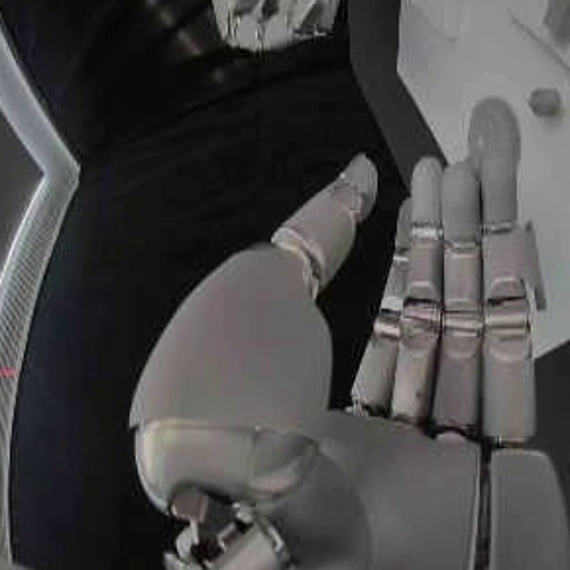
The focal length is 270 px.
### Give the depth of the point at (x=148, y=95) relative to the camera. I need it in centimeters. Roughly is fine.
The point at (x=148, y=95) sits about 133 cm away.

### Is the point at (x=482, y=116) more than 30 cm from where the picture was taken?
No

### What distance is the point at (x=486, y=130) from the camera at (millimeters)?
Around 155 mm.

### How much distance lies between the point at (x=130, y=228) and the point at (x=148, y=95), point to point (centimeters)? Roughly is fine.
Roughly 69 cm.

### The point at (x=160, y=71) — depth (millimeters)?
1235 mm, roughly.

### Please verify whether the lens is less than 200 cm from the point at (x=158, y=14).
Yes

